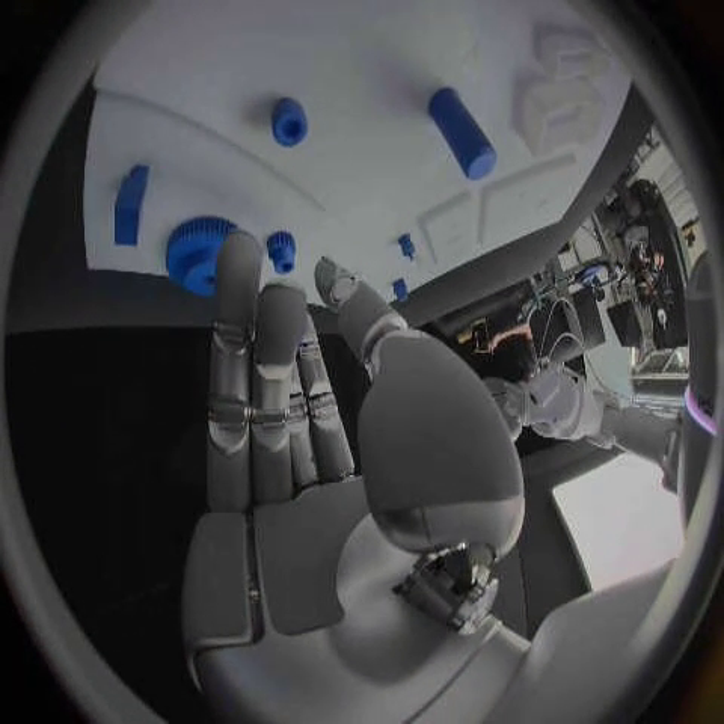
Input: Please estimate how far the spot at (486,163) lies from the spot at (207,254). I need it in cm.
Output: 15.3cm
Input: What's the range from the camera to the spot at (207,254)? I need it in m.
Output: 0.100m
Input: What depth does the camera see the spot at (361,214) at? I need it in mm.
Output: 142mm
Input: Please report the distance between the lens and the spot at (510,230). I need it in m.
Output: 0.205m
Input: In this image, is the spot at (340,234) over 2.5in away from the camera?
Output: yes
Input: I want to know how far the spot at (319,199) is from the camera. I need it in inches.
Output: 4.6in
